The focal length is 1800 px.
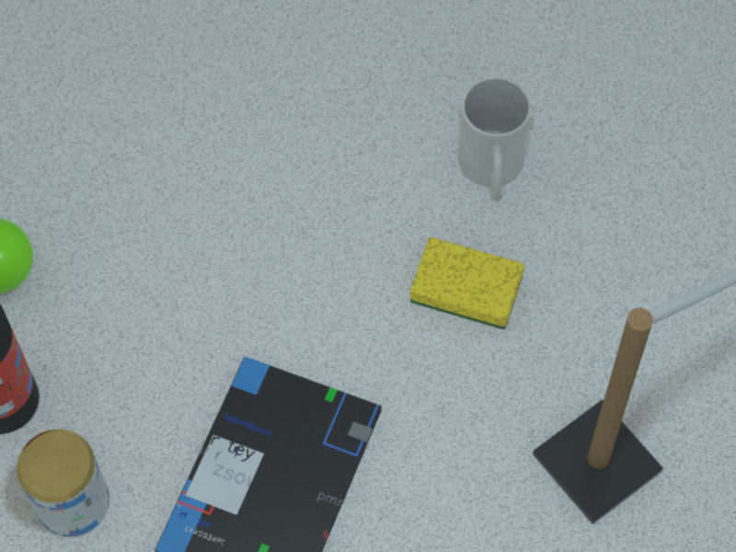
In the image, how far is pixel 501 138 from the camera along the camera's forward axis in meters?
1.859

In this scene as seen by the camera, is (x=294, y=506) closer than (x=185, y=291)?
Yes

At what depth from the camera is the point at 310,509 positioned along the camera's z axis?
5.834 ft

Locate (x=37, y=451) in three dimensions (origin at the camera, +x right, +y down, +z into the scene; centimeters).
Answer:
(-31.3, 16.6, 170.3)

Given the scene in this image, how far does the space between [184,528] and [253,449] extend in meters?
0.106

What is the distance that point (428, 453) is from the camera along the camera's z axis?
1816 millimetres

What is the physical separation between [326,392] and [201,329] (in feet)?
0.498

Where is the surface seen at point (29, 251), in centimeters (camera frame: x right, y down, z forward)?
(-35.1, -2.5, 186.9)

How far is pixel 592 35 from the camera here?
6.684 ft

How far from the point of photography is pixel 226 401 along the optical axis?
1.830m

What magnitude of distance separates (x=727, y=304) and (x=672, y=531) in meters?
0.259

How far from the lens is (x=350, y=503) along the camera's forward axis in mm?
1792

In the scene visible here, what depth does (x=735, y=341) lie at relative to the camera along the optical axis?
6.126 feet

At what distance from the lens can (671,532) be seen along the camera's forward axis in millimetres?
1776

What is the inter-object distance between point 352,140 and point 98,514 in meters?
0.504

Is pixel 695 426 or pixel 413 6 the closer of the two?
pixel 695 426

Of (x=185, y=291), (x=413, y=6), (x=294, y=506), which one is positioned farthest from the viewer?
(x=413, y=6)
